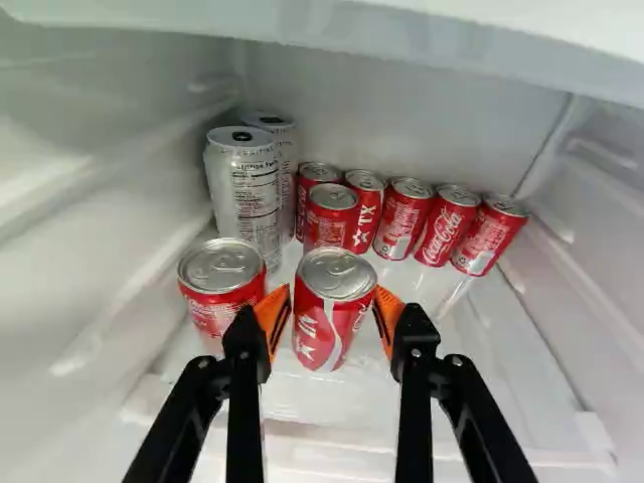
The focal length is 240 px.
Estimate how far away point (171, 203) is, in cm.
19.2
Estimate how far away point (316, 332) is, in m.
0.181
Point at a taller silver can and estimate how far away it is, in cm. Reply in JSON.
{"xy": [239, 160], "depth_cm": 18.8}
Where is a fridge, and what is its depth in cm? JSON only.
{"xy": [506, 98], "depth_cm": 25.0}
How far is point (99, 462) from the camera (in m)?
0.154
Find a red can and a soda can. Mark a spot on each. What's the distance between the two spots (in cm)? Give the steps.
Red can: at (501, 216), depth ≈ 27.8 cm
Soda can: at (336, 281), depth ≈ 16.5 cm
Gap in the image plane ≈ 20.3 cm
Depth gap = 27.8 - 16.5 = 11.3 cm
Straight-line distance = sqrt(gap in the image plane^2 + depth gap^2) = sqrt(20.3^2 + 11.3^2) = 23.2 cm
